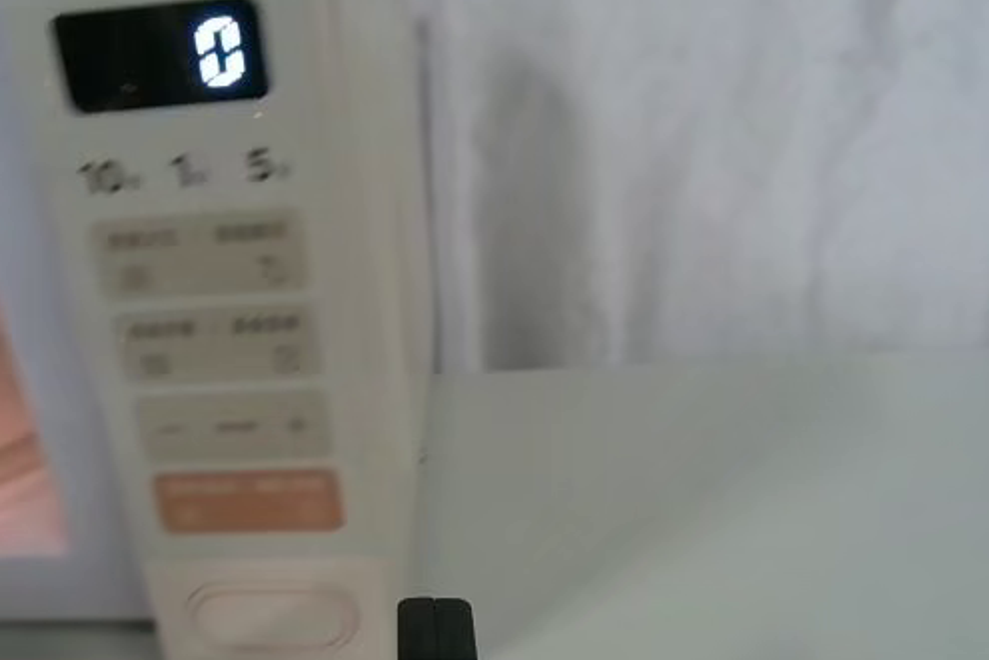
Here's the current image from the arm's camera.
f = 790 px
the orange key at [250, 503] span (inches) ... 2
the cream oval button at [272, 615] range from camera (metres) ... 0.26
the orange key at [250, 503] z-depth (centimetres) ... 24
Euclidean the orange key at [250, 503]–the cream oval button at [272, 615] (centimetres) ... 5
